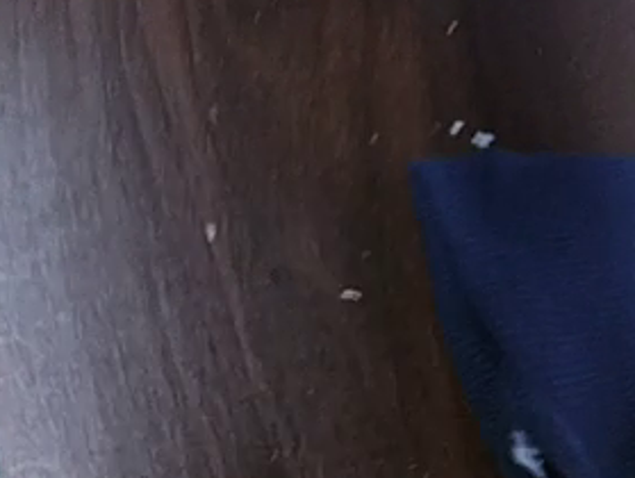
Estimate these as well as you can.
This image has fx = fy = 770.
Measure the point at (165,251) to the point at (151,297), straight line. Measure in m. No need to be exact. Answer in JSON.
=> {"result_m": 0.01}
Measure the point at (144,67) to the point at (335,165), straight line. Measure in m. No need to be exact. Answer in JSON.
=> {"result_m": 0.05}
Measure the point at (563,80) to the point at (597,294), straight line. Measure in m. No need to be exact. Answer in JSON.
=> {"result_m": 0.06}
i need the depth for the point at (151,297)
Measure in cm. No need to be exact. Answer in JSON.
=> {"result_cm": 17}
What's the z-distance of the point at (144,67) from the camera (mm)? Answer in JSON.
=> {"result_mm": 179}
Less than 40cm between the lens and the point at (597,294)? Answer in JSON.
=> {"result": true}
